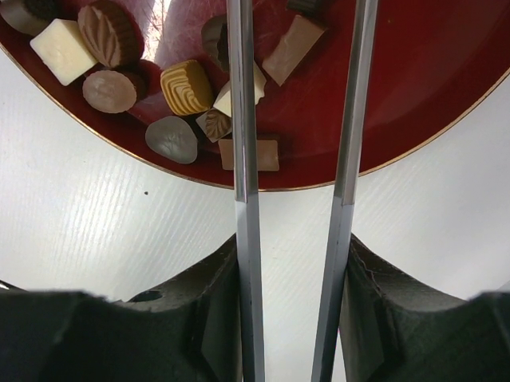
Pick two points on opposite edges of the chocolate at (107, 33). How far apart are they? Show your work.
Physical size ≈ 2.6 cm
Opposite edges: (85, 41), (132, 25)
Apparent size = sqrt((132 - 85)^2 + (41 - 25)^2) = 50 px
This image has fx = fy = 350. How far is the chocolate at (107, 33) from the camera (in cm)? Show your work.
Depth = focal length * physical size / apparent size = 350 * 2.6 / 50 = 18.2 cm
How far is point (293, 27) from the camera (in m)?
0.169
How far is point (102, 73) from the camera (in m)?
0.195
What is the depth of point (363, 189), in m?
0.237
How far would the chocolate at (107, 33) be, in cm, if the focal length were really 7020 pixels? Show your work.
Depth = focal length * physical size / apparent size = 7020 * 2.6 / 50 = 365.0 cm
